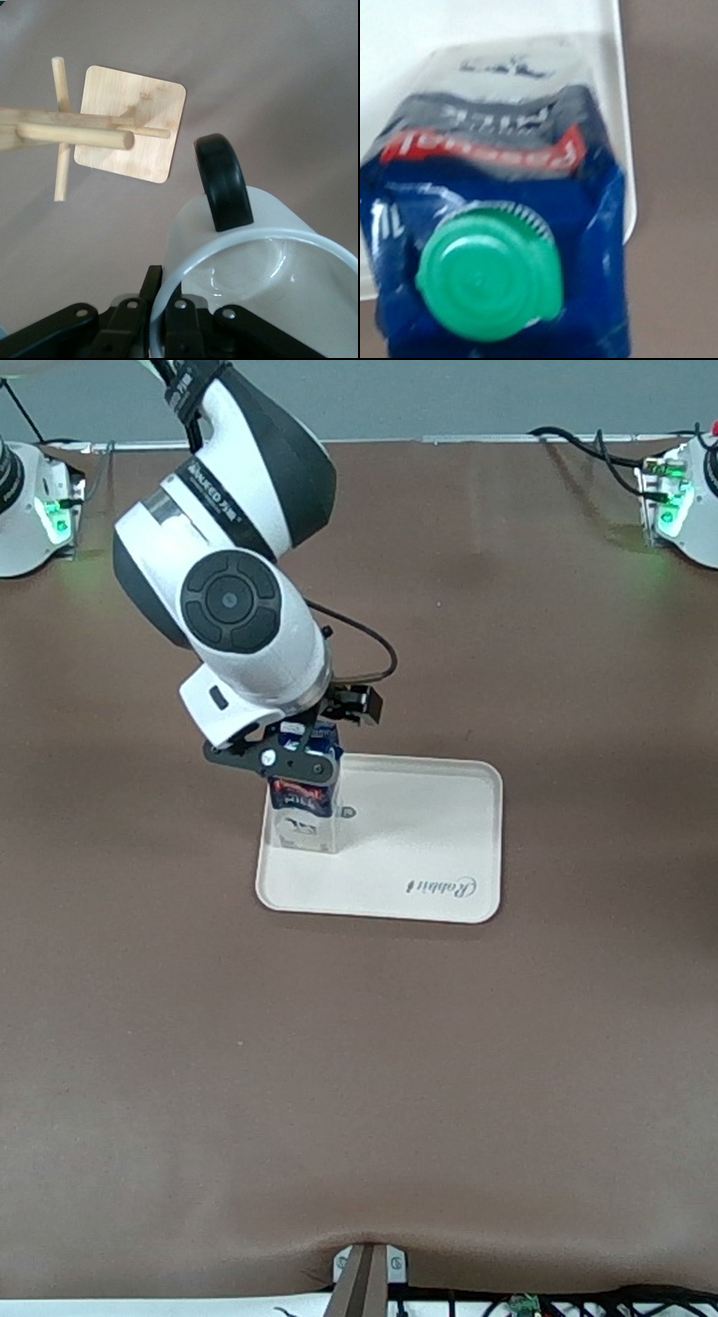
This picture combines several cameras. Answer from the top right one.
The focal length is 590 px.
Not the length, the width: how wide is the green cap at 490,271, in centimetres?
I'd say 3.3 cm.
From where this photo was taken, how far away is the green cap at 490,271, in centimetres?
13.8 cm, roughly.
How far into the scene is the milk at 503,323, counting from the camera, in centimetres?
14.1 cm.
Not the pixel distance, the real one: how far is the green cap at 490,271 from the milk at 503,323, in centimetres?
Just about 1.3 cm.
